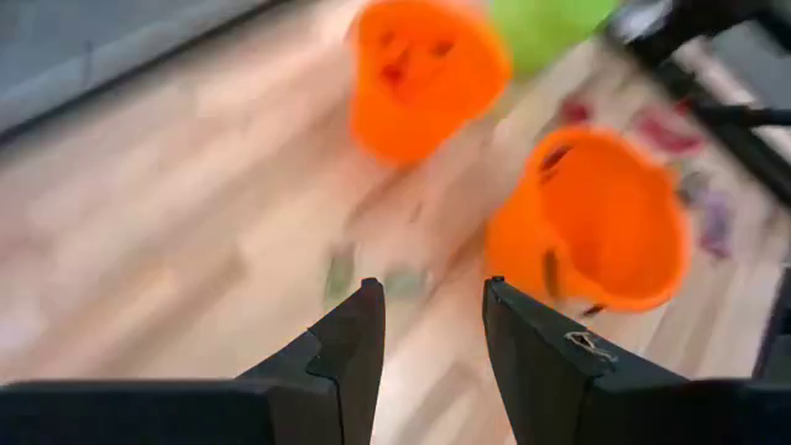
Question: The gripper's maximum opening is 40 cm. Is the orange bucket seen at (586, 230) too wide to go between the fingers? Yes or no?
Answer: no

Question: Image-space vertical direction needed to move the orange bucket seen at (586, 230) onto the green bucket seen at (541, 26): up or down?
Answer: up

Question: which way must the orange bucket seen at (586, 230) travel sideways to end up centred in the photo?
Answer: left

